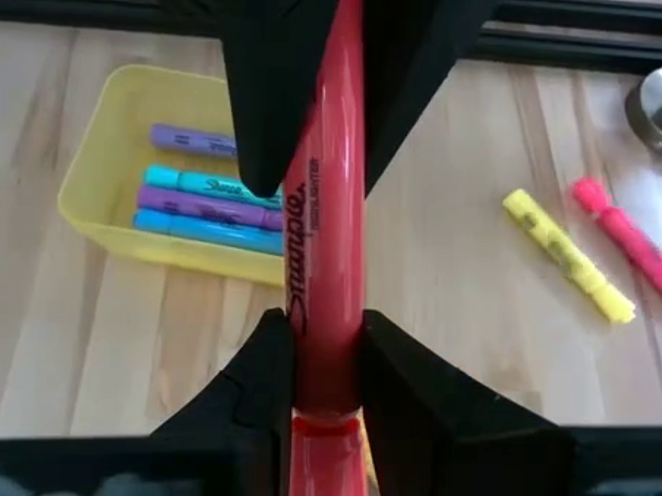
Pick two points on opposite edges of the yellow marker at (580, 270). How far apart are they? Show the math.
Physical size ≈ 12.4 cm
Opposite edges: (509, 195), (629, 321)
Size in the image = √((629 - 509)² + (321 - 195)²) = 174 px
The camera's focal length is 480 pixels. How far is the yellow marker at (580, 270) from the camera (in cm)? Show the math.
Depth = focal length × physical size / size in the image = 480 × 12.4 / 174 = 34.2 cm
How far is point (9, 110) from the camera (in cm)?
38.6
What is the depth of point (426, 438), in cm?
6.4
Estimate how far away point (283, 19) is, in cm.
7.8
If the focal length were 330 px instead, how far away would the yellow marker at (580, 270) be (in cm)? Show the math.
Depth = focal length × physical size / size in the image = 330 × 12.4 / 174 = 23.5 cm
